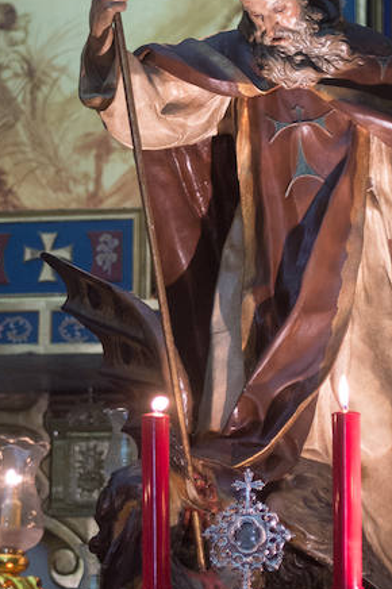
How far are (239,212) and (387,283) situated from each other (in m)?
0.40

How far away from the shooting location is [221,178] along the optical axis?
4.90 metres

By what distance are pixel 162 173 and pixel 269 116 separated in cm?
30

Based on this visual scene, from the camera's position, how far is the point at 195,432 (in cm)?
452

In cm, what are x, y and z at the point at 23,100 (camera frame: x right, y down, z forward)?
(-69, -78, 787)

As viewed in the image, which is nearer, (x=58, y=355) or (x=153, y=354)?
(x=153, y=354)

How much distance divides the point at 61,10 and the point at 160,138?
3179 millimetres

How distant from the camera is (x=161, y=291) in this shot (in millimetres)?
4453

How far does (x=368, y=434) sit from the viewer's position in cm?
457

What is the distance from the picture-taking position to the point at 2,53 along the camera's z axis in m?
7.91

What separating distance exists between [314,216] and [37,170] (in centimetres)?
331

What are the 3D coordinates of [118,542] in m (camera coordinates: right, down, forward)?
(-0.17, 0.54, 4.33)

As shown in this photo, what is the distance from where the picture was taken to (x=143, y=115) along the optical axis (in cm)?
482

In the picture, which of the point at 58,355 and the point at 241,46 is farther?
the point at 58,355

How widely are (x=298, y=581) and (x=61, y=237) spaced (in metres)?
3.17

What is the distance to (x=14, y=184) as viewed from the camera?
779 cm

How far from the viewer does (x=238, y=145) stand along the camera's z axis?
15.8 feet

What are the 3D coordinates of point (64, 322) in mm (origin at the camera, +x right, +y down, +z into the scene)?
(-465, 98, 6938)

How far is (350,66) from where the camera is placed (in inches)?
188

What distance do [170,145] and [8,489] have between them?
1.49 metres

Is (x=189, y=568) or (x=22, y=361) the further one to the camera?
(x=22, y=361)
